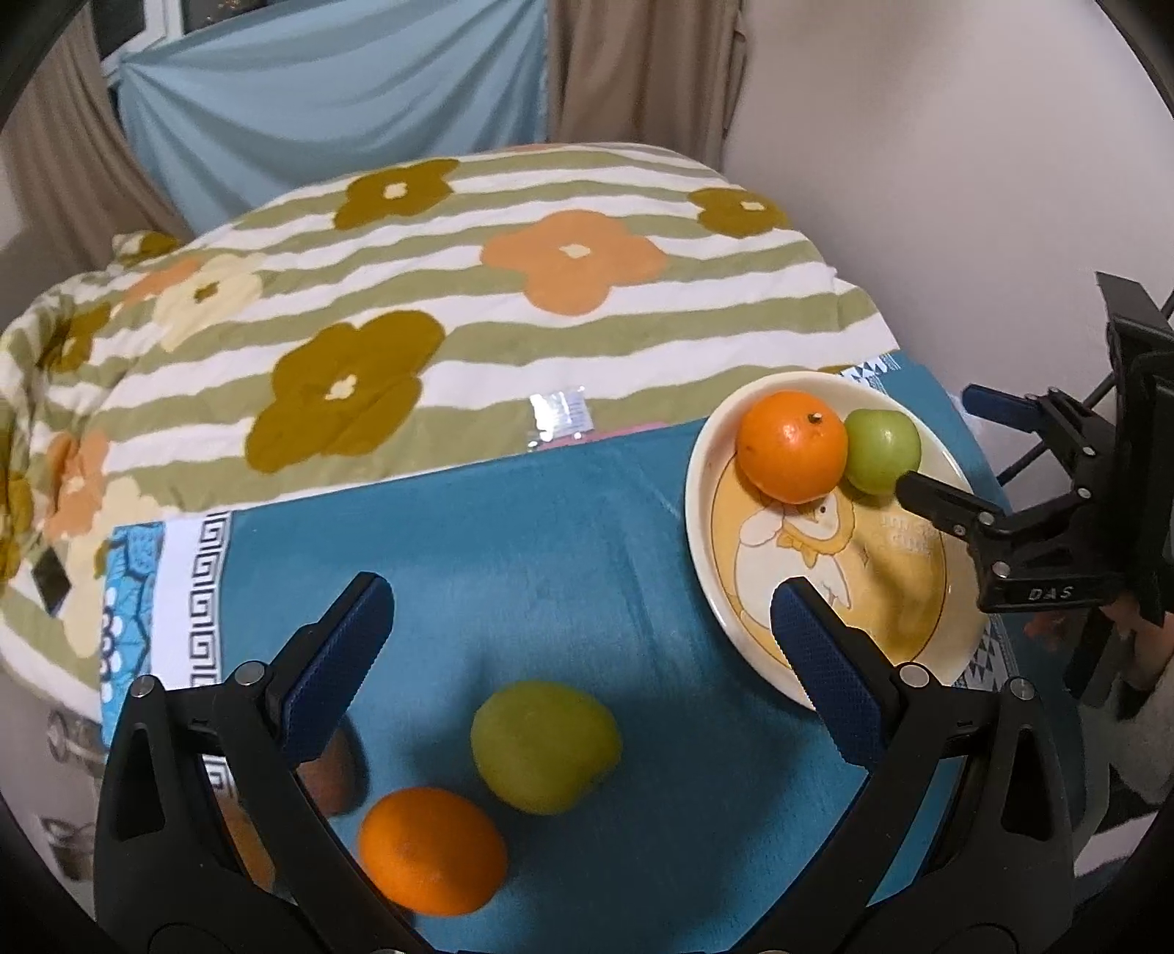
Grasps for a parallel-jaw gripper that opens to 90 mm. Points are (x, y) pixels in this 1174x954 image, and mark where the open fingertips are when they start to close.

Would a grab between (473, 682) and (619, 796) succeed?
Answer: Yes

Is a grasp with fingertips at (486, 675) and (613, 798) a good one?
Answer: Yes

